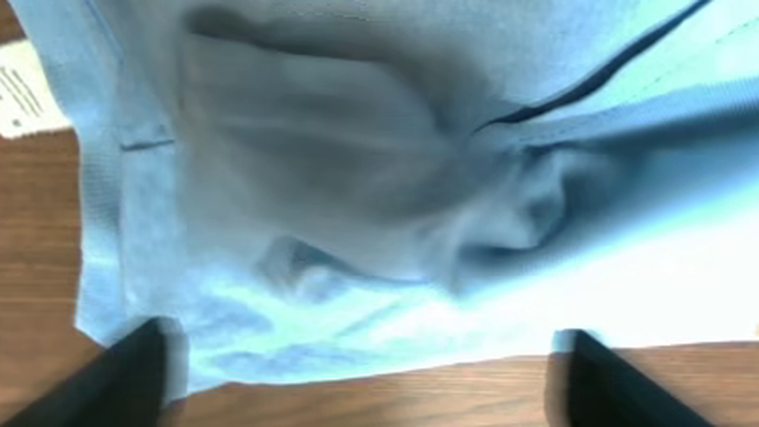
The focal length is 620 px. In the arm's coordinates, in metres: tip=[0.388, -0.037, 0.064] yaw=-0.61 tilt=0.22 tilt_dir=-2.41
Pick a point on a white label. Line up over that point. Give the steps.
White label: at (10, 97)
Going straight down, the gripper lands at: (380, 118)
Offset right in the image ≈ -0.095 m
Offset up in the image ≈ -0.005 m (measured parallel to the ground, though from here the point appears above the landing spot)
Image right, in the arm's axes = (cos(yaw), sin(yaw)) = (cos(-0.61), sin(-0.61)) = (0.820, -0.573)
Image up, in the arm's axes = (-sin(yaw), cos(yaw)) = (0.573, 0.820)
Move = offset right × image right + offset up × image up = -0.095 × (0.820, -0.573) + (-0.005) × (0.573, 0.820) = (-0.081, 0.050) m
Target = tip + move = (0.388, -0.037) + (-0.081, 0.050) = (0.307, 0.013) m
Length of the move = √((-0.081)² + 0.050²) = 0.095 m
Lined up before the move (within 0.02 m)? 0.095 ≥ 0.02, so no
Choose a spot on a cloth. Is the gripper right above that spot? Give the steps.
Cloth: at (425, 19)
Going straight down, the gripper lands at: (380, 118)
Offset right in the image ≈ 0.008 m
Offset up in the image ≈ 0.023 m
Image right, in the arm's axes = (cos(yaw), sin(yaw)) = (cos(-0.61), sin(-0.61)) = (0.820, -0.573)
Image up, in the arm's axes = (-sin(yaw), cos(yaw)) = (0.573, 0.820)
Move = offset right × image right + offset up × image up = 0.008 × (0.820, -0.573) + 0.023 × (0.573, 0.820) = (0.020, 0.014) m
Target = tip + move = (0.388, -0.037) + (0.020, 0.014) = (0.408, -0.023) m
Length of the move = √(0.020² + 0.014²) = 0.024 m
Lined up (within 0.02 m)? 0.024 ≥ 0.02, so no
